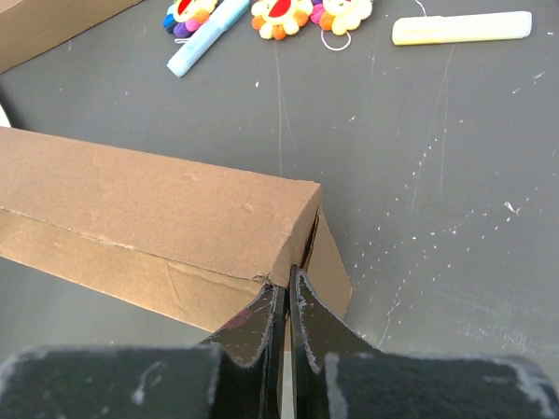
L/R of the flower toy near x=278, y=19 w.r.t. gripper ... left
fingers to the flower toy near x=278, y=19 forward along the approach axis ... 33.1 cm
